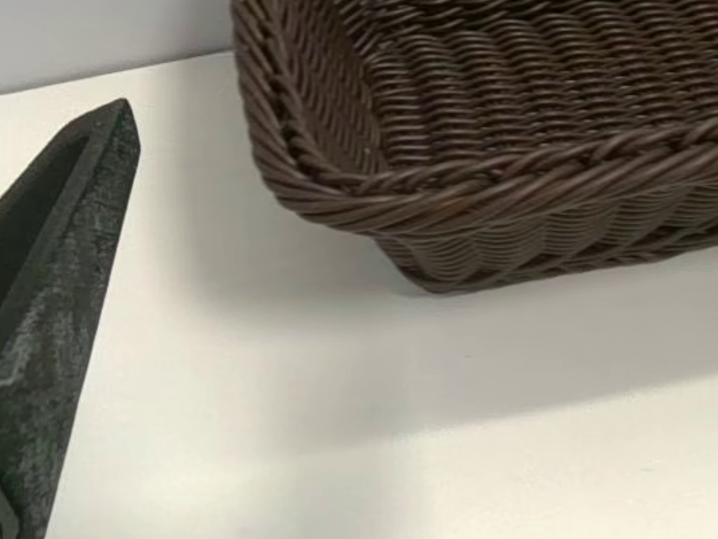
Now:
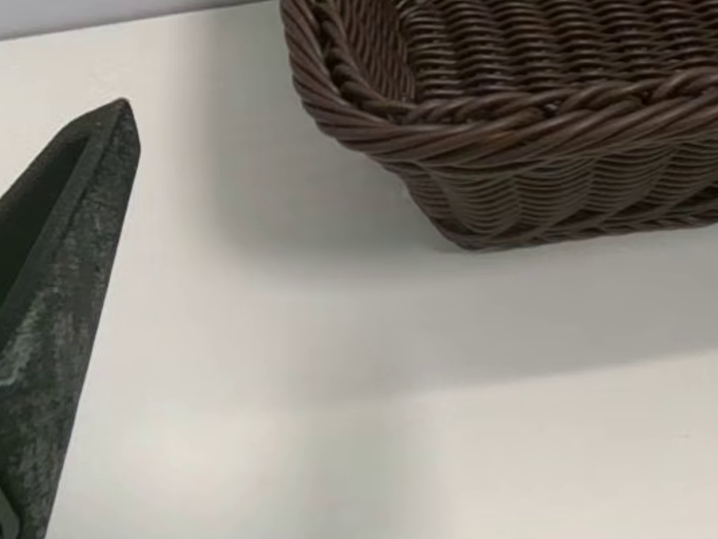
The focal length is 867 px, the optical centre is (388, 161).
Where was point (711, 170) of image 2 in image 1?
[662, 213]
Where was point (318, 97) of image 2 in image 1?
[275, 171]
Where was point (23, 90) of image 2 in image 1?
[1, 149]
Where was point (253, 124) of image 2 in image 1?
[226, 174]
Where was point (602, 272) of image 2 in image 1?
[565, 310]
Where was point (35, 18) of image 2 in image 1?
[10, 75]
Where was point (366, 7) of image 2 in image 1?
[327, 63]
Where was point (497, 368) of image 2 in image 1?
[467, 410]
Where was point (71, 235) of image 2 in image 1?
on the gripper
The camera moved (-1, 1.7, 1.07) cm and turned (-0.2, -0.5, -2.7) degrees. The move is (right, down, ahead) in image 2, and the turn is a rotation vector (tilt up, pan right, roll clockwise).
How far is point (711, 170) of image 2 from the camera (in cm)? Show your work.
Same point in image 1: (662, 213)
Lens distortion: small
Without the rotation = (662, 213) rotated by (0.2, 0.5, 2.7) degrees = (668, 223)
Shift in y = 223 - 170 = 53 px
Pixels from centre = 223 - 161 = 62 px
Depth = (focal length * move down - pixels from centre * move ahead) / shift = (867 * 1.7 - 62 * 1.07) / 53 = (1473.9 - 66.34) / 53 = 1407.56 / 53 = 26.6 cm
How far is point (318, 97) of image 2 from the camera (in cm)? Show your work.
Same point in image 1: (275, 171)
Lens distortion: small
Without the rotation = (275, 171) rotated by (0.2, 0.5, 2.7) degrees = (282, 163)
Shift in y = 163 - 97 = 66 px
Pixels from centre = 163 - 161 = 2 px
Depth = (focal length * move down - pixels from centre * move ahead) / shift = (867 * 1.7 - 2 * 1.07) / 66 = (1473.9 - 2.14) / 66 = 1471.76 / 66 = 22.3 cm
